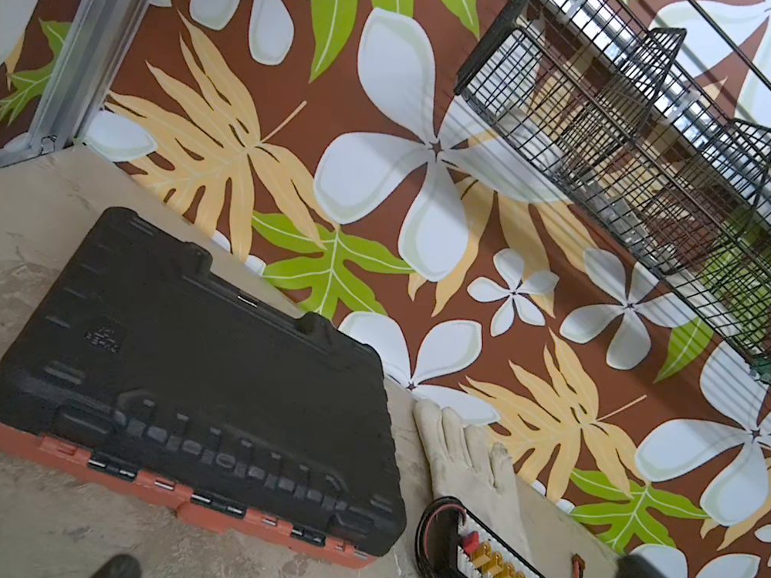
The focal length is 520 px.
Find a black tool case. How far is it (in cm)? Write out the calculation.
Pixel: (192, 390)
Edge pixels: (34, 312), (402, 502)
Apparent span = sqrt((402 - 34)^2 + (502 - 312)^2) = 414 px
Physical span ≈ 25.6 cm
Distance from the camera = focal length * physical span / apparent span = 520 * 25.6 / 414 = 32.2 cm
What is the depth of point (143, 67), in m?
0.54
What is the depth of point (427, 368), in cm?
64.2
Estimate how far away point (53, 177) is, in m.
0.46
